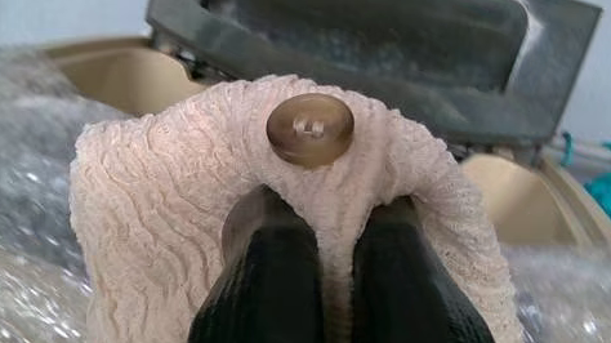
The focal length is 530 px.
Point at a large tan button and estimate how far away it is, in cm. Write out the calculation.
Location: (310, 128)
Edges: (267, 131), (352, 131)
Size in pixels = 352 - 267 = 85 px
Actual size ≈ 1.4 cm
Distance from the camera = focal length · actual size / size in pixels = 530 · 1.4 / 85 = 8.7 cm
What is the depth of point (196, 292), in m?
0.096
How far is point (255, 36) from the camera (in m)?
0.539
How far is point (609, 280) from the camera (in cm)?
24.9
